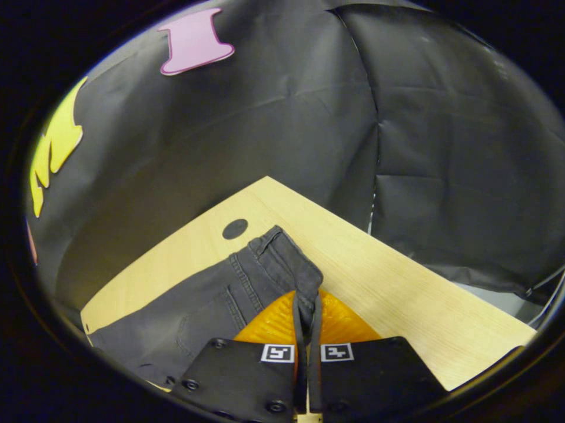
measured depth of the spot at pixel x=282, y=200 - 13.8 in
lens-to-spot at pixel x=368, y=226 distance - 30.5 in
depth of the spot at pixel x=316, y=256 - 8.4 in
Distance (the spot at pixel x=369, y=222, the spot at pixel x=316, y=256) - 26.0 in
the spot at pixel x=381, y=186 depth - 25.2 in
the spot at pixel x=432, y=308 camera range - 4.1 in
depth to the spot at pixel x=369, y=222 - 30.4 in
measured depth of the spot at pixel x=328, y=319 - 3.7 in
